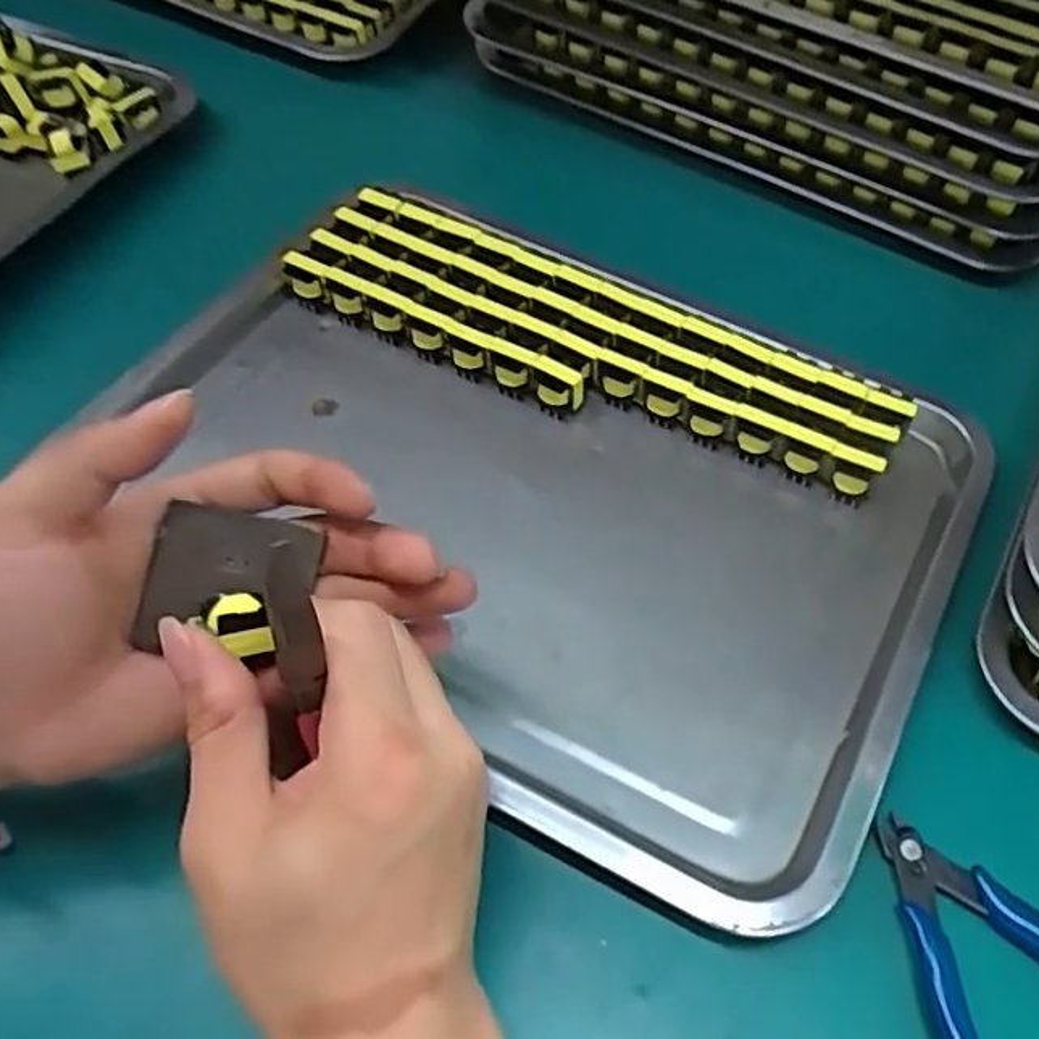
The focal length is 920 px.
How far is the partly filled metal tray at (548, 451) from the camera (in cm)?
42.5
